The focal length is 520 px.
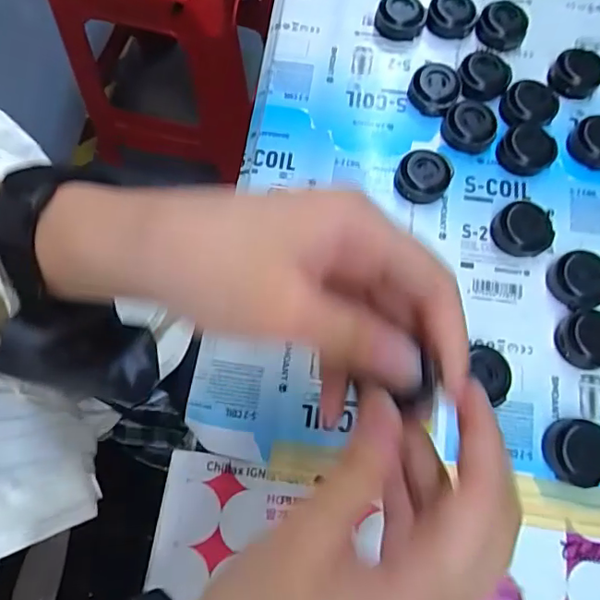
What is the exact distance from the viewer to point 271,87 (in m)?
0.320

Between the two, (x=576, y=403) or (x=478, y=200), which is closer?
(x=576, y=403)

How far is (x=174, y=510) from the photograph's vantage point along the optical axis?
24.1 centimetres

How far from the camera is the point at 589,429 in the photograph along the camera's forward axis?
0.244m

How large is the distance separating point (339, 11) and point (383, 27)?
31 millimetres

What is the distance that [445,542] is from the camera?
132 millimetres

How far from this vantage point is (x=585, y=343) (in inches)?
10.08

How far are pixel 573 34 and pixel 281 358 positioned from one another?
0.920 ft

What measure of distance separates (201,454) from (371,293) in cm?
13.4

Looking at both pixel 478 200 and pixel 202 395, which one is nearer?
pixel 202 395

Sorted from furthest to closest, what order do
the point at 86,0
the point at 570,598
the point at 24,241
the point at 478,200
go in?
the point at 86,0 → the point at 478,200 → the point at 570,598 → the point at 24,241

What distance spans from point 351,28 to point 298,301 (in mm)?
251

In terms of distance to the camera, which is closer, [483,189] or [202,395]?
[202,395]

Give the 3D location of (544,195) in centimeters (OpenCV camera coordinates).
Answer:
(14.0, -6.0, 29.9)

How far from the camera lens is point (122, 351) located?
203mm

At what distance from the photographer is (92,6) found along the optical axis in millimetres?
769

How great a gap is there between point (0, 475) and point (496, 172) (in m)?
0.289

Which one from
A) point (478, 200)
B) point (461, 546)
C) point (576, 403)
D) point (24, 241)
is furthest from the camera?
point (478, 200)

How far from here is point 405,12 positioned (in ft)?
1.068

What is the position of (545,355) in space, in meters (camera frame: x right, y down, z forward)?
(0.125, 0.029, 0.266)

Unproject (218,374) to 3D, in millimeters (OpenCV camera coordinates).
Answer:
(-41, 38, 263)

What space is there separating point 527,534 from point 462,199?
17.5 cm

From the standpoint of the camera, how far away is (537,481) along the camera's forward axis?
248 mm
